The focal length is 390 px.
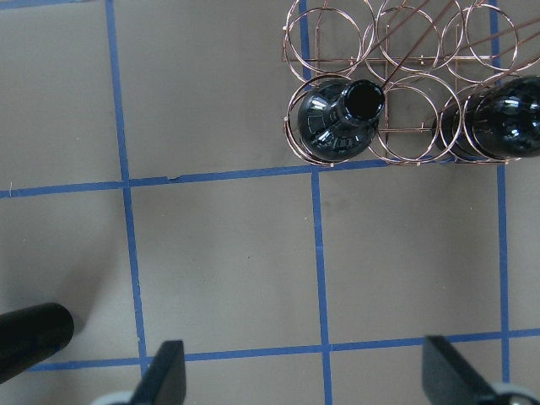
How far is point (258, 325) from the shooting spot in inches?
20.33

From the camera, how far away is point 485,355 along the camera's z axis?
515mm

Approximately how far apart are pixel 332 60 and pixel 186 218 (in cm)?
27.2

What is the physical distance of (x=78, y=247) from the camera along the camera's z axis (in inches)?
20.13

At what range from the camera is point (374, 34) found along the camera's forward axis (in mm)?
405

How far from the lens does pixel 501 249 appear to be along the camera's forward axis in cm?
50.3

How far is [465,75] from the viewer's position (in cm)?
48.7

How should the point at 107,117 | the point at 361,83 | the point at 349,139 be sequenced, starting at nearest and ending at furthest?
the point at 361,83
the point at 349,139
the point at 107,117

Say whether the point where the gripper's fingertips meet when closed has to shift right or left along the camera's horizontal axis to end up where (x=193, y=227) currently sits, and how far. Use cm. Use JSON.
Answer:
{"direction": "left", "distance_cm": 11.7}

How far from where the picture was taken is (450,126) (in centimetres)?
42.4

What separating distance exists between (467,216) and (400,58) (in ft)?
0.715

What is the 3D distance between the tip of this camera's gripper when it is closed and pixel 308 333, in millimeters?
377

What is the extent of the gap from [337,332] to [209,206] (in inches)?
9.31

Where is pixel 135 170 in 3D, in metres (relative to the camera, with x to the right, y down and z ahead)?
(-0.180, -0.037, 0.502)

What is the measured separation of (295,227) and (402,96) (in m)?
0.212

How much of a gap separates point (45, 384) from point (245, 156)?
414mm

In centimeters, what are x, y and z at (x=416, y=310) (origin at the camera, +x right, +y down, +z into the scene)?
(18.5, 14.6, 51.2)

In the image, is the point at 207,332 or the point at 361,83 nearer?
the point at 361,83

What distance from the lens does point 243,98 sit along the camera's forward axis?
492 millimetres

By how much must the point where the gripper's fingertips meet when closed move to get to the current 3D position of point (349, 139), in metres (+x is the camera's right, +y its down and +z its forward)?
(0.051, -0.110, 0.166)

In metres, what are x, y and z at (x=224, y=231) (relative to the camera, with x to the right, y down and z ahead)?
(-0.066, 0.041, 0.507)

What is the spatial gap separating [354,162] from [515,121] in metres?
0.197

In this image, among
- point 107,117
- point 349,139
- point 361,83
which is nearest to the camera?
point 361,83

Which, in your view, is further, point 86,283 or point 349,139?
point 86,283

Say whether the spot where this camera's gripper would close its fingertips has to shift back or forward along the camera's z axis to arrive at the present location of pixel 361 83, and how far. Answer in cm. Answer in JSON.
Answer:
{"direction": "forward", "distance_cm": 8.3}

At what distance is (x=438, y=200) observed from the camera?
499mm
